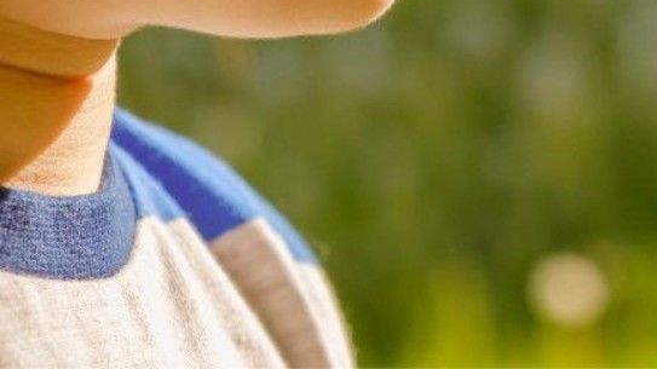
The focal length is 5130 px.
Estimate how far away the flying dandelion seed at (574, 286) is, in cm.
133.6
